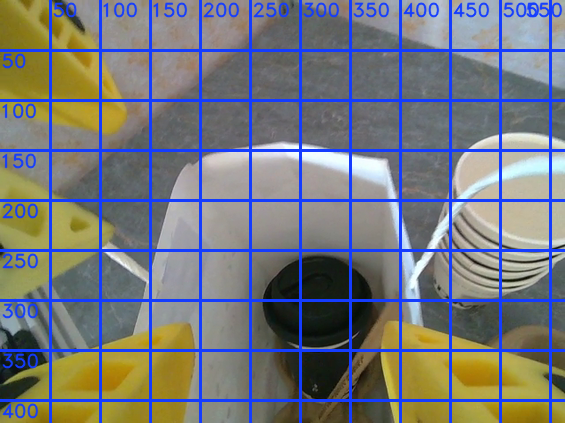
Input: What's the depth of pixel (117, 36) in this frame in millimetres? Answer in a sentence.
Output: The depth is 563 mm.
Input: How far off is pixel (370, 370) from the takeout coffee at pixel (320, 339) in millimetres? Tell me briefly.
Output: Around 108 mm, point to point.
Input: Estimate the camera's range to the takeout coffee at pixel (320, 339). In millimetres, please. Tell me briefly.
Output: Maybe 251 mm.
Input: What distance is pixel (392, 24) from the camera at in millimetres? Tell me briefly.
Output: 620 mm.
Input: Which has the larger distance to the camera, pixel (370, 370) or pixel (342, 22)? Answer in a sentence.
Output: That's pixel (342, 22).
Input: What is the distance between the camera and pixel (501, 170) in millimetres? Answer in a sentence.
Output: It's about 233 mm away.
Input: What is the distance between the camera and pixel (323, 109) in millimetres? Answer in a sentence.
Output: The camera is 569 mm from pixel (323, 109).
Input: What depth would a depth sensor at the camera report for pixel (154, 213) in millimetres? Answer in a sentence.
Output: I'd say 534 mm.
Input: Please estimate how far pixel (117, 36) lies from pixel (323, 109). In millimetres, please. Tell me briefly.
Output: Best guess: 359 mm.
